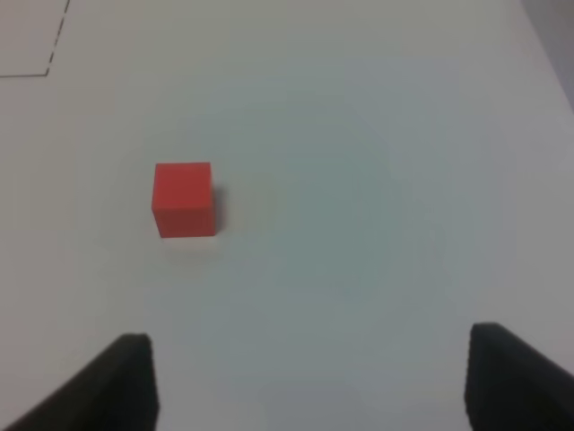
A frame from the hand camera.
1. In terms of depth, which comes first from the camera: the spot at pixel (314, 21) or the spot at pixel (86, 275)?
spot at pixel (86, 275)
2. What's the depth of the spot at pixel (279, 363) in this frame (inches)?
14
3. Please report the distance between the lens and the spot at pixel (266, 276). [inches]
15
